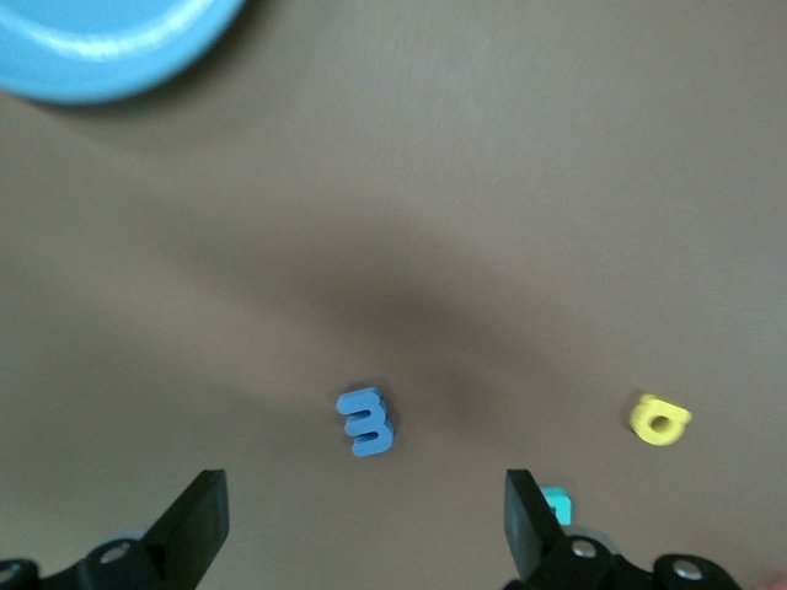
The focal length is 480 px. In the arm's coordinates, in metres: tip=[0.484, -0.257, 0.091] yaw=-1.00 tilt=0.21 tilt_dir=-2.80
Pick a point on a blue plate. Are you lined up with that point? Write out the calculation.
Blue plate: at (71, 52)
Where the gripper would land: (385, 367)
Gap right in the image ≈ -0.133 m
Gap up in the image ≈ 0.154 m
Image right, in the arm's axes = (cos(yaw), sin(yaw)) = (cos(-1.00), sin(-1.00)) = (0.540, -0.841)
Image up, in the arm's axes = (-sin(yaw), cos(yaw)) = (0.841, 0.540)
Move = gap right · image right + gap up · image up = -0.133 · (0.540, -0.841) + 0.154 · (0.841, 0.540) = (0.058, 0.195) m
Target = tip + move = (0.484, -0.257) + (0.058, 0.195) = (0.542, -0.062) m
Length of the move = √(0.058² + 0.195²) = 0.203 m
Lined up (within 0.02 m)? 0.203 ≥ 0.02, so no
